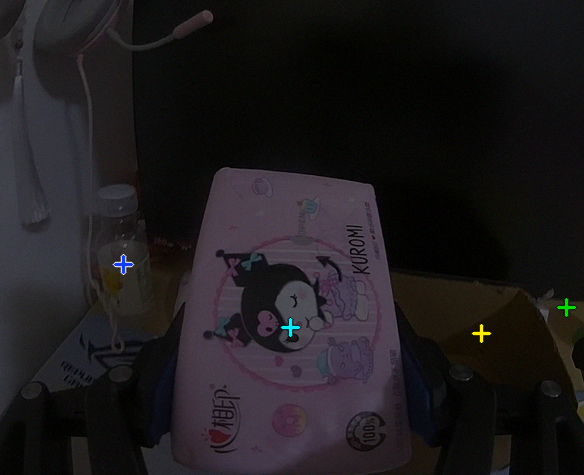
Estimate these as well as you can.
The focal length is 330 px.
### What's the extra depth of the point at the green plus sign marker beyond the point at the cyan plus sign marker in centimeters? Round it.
around 33 cm

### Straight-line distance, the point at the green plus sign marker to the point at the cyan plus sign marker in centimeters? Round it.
around 60 cm

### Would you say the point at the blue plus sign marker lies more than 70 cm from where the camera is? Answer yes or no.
no

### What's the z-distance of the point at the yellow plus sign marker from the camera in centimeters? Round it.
around 30 cm

